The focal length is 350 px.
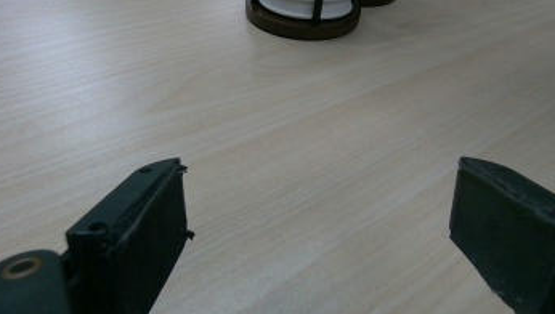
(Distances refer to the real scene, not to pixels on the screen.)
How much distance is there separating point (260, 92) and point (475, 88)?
16.1 cm

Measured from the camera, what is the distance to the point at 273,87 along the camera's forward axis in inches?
9.44

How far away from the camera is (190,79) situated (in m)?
0.241

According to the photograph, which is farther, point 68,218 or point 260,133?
point 260,133

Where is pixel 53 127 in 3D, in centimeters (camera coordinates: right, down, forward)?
(-12.5, -1.7, 19.9)

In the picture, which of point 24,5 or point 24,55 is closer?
point 24,55

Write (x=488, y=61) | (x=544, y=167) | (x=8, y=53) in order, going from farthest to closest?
(x=488, y=61) → (x=8, y=53) → (x=544, y=167)

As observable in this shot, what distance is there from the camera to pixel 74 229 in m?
0.063

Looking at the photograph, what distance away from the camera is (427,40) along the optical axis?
30.5 centimetres

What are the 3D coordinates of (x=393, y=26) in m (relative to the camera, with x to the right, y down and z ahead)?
(0.111, -0.124, 0.323)

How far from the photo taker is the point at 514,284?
7.3 centimetres

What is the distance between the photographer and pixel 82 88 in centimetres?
22.7

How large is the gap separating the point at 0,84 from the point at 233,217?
7.23 inches

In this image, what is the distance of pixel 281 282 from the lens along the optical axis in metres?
0.140

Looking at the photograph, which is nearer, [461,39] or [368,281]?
[368,281]

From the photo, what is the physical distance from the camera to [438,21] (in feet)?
1.106

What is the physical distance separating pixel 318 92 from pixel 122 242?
0.631 feet

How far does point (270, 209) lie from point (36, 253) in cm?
11.0

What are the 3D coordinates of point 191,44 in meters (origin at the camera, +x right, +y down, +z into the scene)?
(-0.067, -0.089, 0.276)

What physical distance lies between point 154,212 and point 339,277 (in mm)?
92

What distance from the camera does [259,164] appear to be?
0.613ft

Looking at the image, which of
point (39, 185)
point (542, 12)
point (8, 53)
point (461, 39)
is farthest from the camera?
point (542, 12)

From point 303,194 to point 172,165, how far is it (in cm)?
9.4
